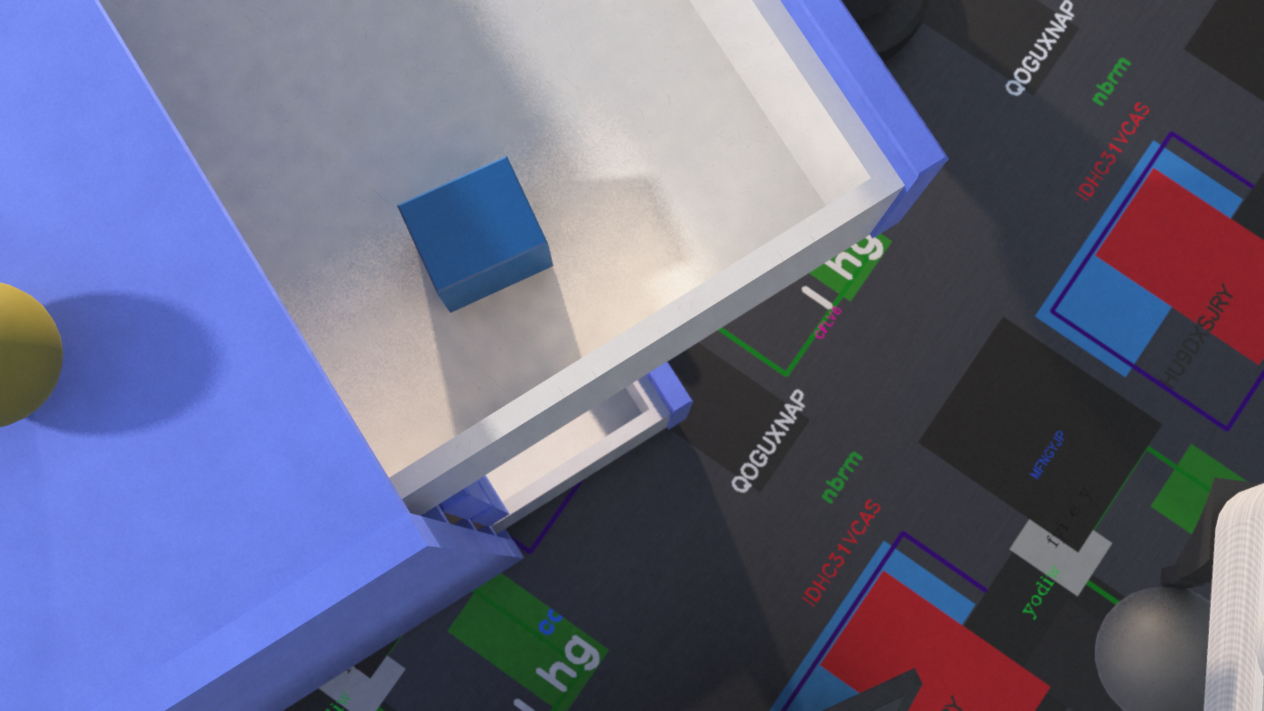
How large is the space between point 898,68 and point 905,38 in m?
0.031

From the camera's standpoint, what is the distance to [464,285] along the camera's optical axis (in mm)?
526

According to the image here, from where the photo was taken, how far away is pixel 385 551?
1.461 feet

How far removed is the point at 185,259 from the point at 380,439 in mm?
120

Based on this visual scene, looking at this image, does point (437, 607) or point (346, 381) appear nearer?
point (346, 381)

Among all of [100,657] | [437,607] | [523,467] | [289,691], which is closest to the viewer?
[100,657]

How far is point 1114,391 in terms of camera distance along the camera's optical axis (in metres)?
0.891

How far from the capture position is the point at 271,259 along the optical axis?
22.13 inches

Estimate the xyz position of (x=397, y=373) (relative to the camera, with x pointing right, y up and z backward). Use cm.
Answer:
(-8.7, -0.7, -55.6)

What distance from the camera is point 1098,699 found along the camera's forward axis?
2.838ft

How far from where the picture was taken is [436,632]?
2.851ft

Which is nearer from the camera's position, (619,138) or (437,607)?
(619,138)

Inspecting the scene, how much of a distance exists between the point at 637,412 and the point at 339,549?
1.426 feet

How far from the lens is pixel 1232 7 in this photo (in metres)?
0.925

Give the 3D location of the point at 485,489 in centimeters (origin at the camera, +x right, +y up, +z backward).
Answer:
(-6.6, -6.1, -68.1)

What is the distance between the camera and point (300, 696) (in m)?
0.823

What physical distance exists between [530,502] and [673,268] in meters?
0.265
